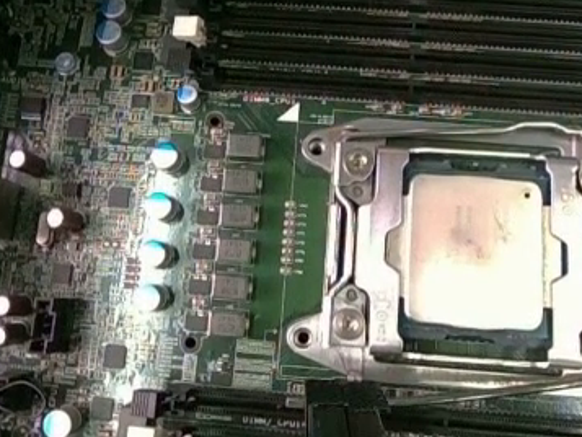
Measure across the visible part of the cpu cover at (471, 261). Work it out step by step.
Physical size ≈ 7.5 cm
Edges: (468, 390), (476, 129)
Size in pixels = sqrt((476 - 468)^2 + (390 - 129)^2) = 261 px
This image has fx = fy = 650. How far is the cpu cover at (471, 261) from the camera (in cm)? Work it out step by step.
Distance = focal length * physical size / size in pixels = 650 * 7.5 / 261 = 18.7 cm
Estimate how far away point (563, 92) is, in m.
0.196
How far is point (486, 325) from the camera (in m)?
0.177
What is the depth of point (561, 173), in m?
0.186
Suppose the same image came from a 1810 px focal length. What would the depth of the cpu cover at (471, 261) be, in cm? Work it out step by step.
Distance = focal length * physical size / size in pixels = 1810 * 7.5 / 261 = 52.0 cm
